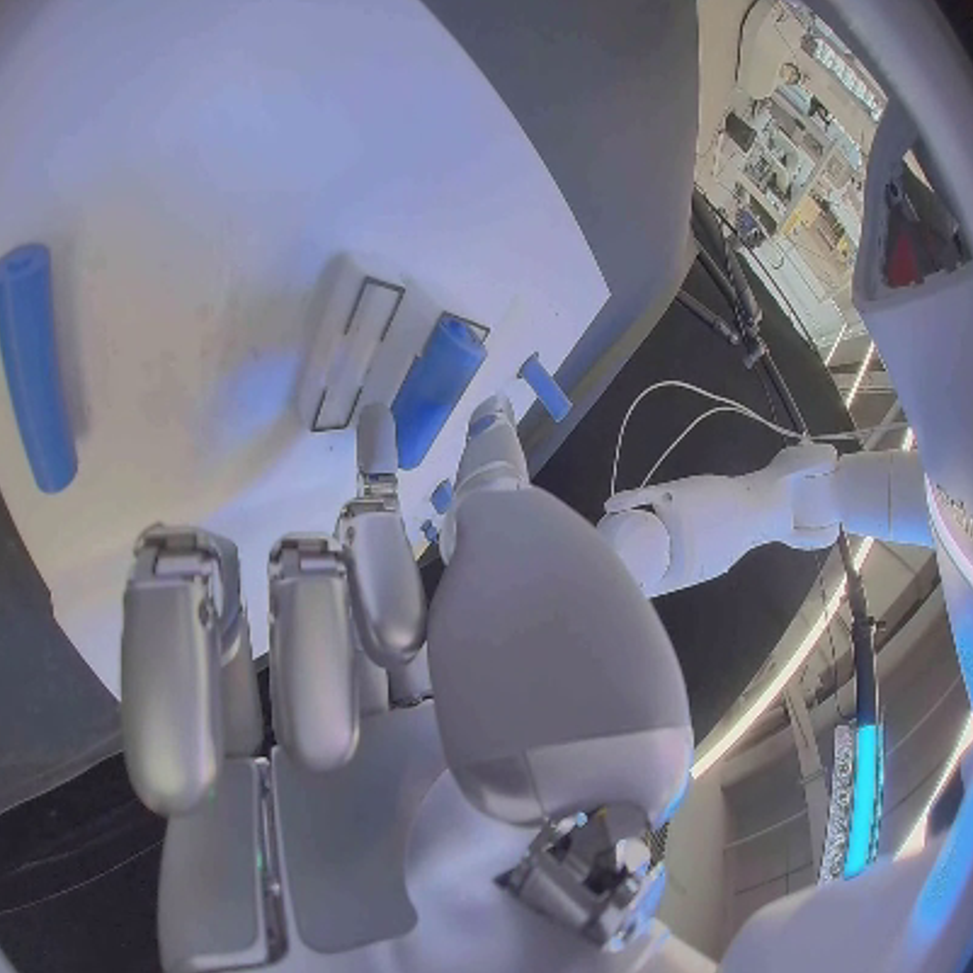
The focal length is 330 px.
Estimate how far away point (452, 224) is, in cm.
10.9
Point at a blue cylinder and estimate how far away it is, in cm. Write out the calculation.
Position in the image: (437, 379)
Opposite edges: (406, 378), (454, 407)
Size in pixels = √((454 - 406)² + (407 - 378)²) = 56 px
Real size ≈ 2.2 cm
Depth = focal length · real size / size in pixels = 330 · 2.2 / 56 = 13.0 cm
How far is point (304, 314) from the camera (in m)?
0.10
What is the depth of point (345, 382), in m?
0.12
